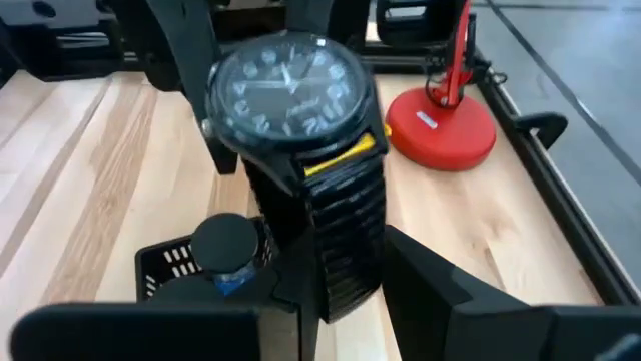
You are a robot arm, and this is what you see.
If the arm drove the camera straight at either of the black disc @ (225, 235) or the wristwatch at the same speed, which would leave more time to stop before impact?

the black disc

If your eyes travel up the frame, which of the black disc or the wristwatch is the final one they meet?

the wristwatch

In a depth map where nearer surfaces are rendered brighter, which of the wristwatch or the black disc would appear darker?

the black disc

